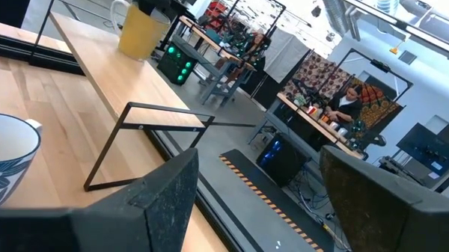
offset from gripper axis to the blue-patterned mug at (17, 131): 27.5 centimetres to the left; 6.7 centimetres down
